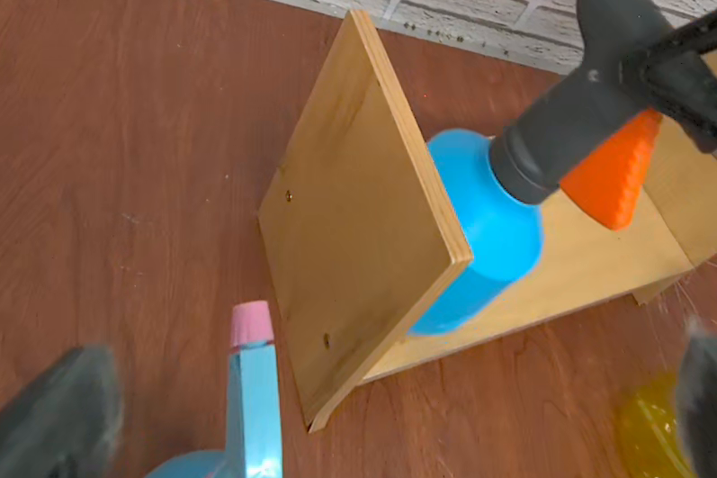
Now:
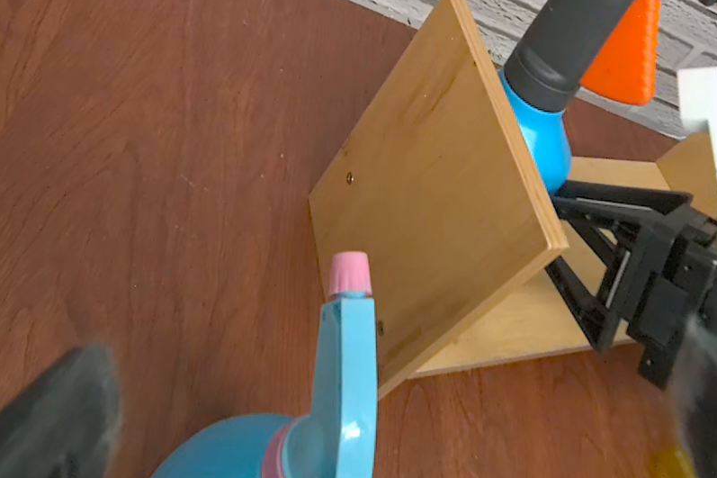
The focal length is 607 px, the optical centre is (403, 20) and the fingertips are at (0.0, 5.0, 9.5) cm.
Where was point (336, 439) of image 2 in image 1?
out of view
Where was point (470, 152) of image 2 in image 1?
[382, 171]
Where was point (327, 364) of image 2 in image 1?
[233, 415]
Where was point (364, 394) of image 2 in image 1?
[268, 440]
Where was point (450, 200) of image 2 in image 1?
[370, 217]
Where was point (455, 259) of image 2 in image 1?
[380, 274]
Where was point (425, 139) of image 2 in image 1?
[345, 157]
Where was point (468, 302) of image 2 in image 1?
[394, 316]
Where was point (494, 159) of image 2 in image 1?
[401, 177]
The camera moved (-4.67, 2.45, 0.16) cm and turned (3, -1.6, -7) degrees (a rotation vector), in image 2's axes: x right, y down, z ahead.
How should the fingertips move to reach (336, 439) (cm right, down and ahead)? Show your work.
In image 1: out of view, so can't triangulate
Estimated depth ~ 20.1 cm
Right of the camera ~ -2.2 cm
Down from the camera ~ 13.0 cm
From the fingertips = (right, down, depth) - fingertips = (-2.2, 13.0, 20.1) - (0.0, 5.0, 9.5) = (-2.2, 8.0, 10.6) cm
Between the fingers? no
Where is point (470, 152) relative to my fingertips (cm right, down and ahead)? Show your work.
In image 1: (382, 171)
Lens distortion: small
Without the rotation = (382, 171) rotated by (-3, 1.6, 7) degrees = (378, 202)
Shift in x = 378 - 470 = -92 px
Pixels from centre = 378 - 403 = -25 px
Depth = (focal length * move right - pixels from centre * move ahead) / shift = (607 * (-4.67) - (-25) * 0.16) / (-92) = (-2834.69 - (-4)) / (-92) = -2830.69 / (-92) = 30.8 cm
Right of the camera ~ 3.4 cm
Down from the camera ~ 6.3 cm
From the fingertips = (right, down, depth) - fingertips = (3.4, 6.3, 30.8) - (0.0, 5.0, 9.5) = (3.4, 1.3, 21.3) cm
Between the fingers? no
